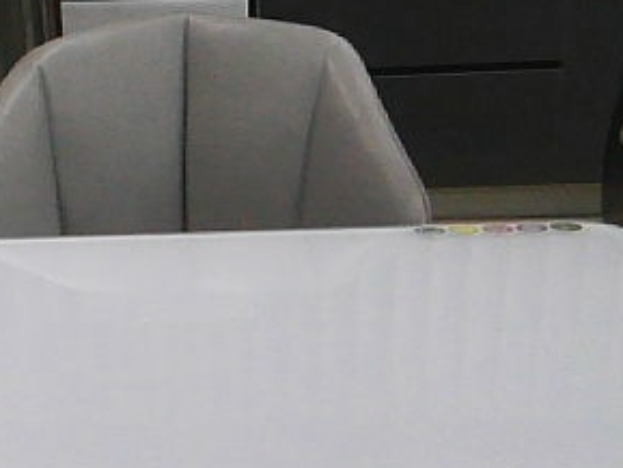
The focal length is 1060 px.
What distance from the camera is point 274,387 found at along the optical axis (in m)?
0.626

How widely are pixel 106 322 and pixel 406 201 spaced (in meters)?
0.363

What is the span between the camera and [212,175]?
106.9cm

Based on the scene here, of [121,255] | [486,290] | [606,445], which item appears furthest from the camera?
[121,255]

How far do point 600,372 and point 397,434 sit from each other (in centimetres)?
15.1

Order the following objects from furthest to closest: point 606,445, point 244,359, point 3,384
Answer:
1. point 244,359
2. point 3,384
3. point 606,445

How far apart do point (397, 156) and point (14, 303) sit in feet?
1.342

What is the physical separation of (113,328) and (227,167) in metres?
0.386

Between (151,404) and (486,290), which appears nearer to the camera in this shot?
(151,404)

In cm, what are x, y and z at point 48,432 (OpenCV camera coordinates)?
(-14.2, 10.8, 56.0)

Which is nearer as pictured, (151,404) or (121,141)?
(151,404)

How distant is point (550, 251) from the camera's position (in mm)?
883

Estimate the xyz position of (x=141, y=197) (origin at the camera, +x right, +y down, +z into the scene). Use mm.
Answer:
(-172, -38, 1068)

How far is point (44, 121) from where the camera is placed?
1.040 meters

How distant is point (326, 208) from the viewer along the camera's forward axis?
1.016m

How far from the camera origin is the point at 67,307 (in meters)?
0.739

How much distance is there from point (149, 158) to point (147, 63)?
0.315ft

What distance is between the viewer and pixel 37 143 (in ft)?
3.390

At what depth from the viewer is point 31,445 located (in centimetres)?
54.6

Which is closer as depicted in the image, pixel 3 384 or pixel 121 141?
pixel 3 384

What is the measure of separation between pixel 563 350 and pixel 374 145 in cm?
36.0

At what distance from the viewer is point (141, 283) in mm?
791

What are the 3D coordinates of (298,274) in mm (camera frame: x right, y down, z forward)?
(-10, 31, 815)
